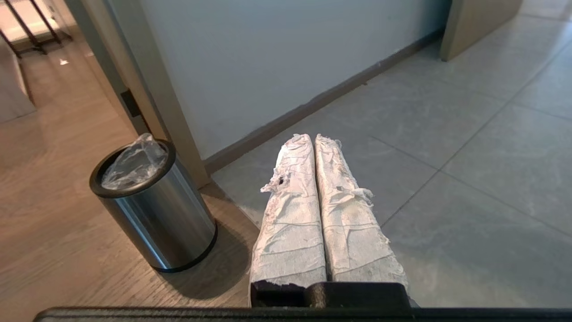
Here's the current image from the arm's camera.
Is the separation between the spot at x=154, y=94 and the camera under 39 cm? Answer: no
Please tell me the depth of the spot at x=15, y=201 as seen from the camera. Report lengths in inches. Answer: 44.6 in
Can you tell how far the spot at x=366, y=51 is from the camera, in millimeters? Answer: 1457 mm
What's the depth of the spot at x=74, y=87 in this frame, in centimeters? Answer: 189.9 cm
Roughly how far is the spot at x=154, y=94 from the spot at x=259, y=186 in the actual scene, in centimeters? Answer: 46.5 cm
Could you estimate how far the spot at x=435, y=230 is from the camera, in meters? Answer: 0.864 m
